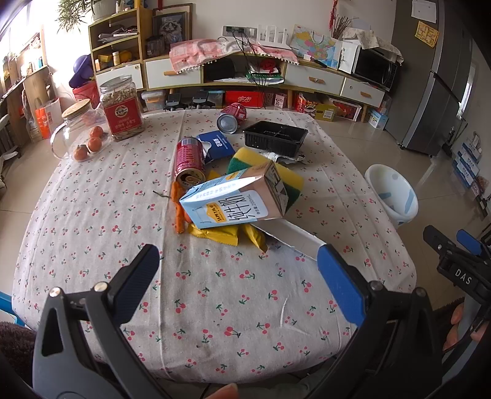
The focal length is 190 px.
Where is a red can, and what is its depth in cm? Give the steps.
Position in the image: (190, 162)
Edge pixels: (174, 164), (204, 161)
Span in pixels = √((204 - 174)² + (164 - 161)²) = 30 px
True span ≈ 4.7 cm
Depth = focal length · true span / span in pixels = 190 · 4.7 / 30 = 29.8 cm
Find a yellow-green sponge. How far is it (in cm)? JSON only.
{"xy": [244, 158], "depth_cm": 21.2}
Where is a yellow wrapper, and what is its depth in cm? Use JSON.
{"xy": [226, 234], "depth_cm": 24.0}
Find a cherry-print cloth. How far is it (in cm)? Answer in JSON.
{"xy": [222, 313], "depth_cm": 18.5}
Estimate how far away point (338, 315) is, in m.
0.178
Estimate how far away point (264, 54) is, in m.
0.950
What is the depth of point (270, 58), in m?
1.058
